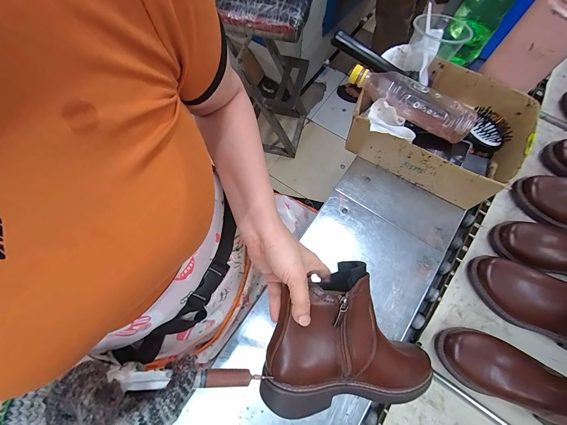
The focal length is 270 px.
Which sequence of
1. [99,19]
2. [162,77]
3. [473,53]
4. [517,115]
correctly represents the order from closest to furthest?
[99,19], [162,77], [517,115], [473,53]

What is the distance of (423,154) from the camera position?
17.55 inches

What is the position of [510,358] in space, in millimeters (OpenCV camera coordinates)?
(346, 222, 417)

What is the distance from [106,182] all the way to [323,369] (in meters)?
0.29

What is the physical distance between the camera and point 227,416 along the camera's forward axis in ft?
1.35

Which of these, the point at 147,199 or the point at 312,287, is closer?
the point at 147,199

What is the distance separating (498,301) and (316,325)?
375 millimetres

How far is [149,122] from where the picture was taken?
17.7cm

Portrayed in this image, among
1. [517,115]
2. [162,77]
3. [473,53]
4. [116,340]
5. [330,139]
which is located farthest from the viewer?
[330,139]

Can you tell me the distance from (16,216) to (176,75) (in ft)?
0.42

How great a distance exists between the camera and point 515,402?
0.39 metres

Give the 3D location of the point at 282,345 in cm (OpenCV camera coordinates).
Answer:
(-0.1, 14.8, 30.2)

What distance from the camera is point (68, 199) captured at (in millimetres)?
157

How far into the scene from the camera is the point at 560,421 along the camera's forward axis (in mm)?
358

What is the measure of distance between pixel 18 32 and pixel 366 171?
51.1cm

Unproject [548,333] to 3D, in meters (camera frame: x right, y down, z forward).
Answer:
(0.435, 0.200, 0.449)

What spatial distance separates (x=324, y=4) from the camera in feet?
3.71

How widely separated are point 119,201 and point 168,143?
51mm

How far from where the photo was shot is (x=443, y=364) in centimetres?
44.0

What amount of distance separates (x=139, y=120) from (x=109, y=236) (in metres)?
0.08

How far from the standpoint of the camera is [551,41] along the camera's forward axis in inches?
15.82

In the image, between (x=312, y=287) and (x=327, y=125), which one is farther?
(x=327, y=125)

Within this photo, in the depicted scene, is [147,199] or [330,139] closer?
[147,199]
